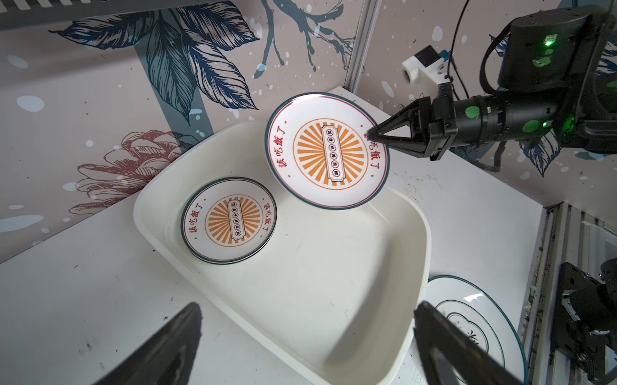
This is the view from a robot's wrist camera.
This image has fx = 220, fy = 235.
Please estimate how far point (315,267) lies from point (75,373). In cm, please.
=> 36.1 cm
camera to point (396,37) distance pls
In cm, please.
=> 67.3 cm
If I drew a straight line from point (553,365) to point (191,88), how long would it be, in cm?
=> 81.4 cm
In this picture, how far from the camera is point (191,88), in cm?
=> 45.2 cm
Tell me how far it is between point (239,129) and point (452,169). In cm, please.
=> 58.8 cm
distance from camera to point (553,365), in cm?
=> 36.4 cm
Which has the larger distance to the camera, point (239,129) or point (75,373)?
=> Point (239,129)
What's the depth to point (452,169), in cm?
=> 62.1 cm
